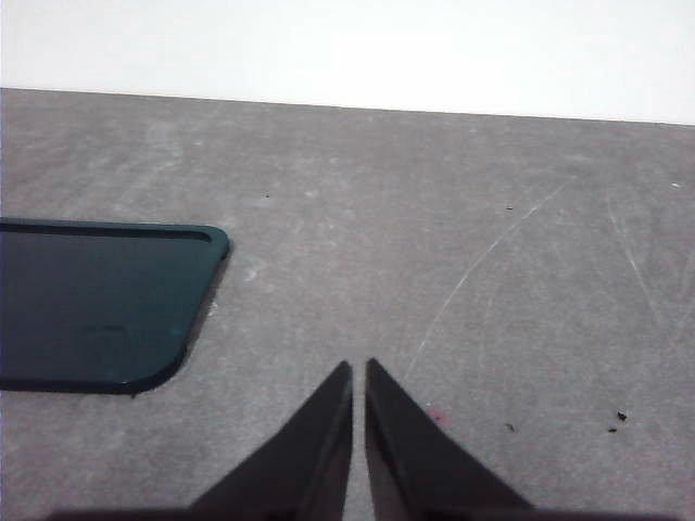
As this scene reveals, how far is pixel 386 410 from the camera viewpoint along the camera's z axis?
94 mm

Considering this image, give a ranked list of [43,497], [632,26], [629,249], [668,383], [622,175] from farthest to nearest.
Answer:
[632,26] > [622,175] > [629,249] > [668,383] > [43,497]

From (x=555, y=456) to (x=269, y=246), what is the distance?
24.2 centimetres

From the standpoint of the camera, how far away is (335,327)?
310 millimetres

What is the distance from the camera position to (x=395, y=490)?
79mm

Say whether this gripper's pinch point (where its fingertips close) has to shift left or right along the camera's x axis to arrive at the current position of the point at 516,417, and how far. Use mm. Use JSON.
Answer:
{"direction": "right", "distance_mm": 83}

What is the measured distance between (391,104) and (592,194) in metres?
0.31

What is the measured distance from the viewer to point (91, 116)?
60.4cm

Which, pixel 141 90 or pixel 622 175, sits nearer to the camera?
pixel 622 175

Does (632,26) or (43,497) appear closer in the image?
(43,497)

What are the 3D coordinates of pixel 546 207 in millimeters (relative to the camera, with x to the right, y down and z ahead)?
(179, -48, 462)

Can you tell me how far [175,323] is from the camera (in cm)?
29.7

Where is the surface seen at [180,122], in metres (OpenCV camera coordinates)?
(-0.215, -0.168, 0.603)

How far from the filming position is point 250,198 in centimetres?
44.9

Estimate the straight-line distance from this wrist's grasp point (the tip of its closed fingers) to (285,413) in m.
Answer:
0.14

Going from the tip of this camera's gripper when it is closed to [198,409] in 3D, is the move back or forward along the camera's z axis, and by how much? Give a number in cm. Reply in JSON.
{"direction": "forward", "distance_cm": 12.9}

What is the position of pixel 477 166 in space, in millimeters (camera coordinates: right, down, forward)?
(133, -102, 539)

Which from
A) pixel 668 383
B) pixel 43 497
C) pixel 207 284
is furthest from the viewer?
pixel 207 284

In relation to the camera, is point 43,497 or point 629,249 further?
point 629,249

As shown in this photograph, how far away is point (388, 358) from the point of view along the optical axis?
0.948 feet

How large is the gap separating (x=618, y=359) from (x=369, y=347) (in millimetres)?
150

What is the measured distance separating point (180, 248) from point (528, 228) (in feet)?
0.95

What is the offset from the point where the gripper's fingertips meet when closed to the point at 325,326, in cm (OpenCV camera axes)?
(-2.1, 1.3, 18.6)

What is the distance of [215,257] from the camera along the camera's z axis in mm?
355

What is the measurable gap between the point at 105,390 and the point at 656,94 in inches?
29.05

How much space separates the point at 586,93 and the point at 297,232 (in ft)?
1.62

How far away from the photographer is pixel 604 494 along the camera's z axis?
0.22m
